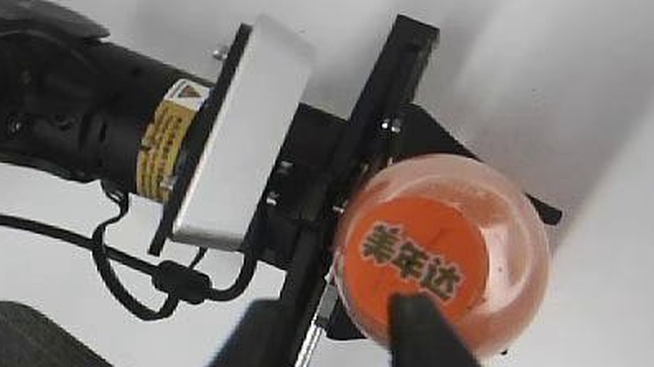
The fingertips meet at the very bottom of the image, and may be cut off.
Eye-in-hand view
The lateral offset of the cap at pixel x=420, y=257 from the gripper fingertips is 1.7 centimetres right.
Ignoring sideways offset, the cap at pixel x=420, y=257 is ahead of the fingertips along the gripper's axis by 4.7 centimetres.
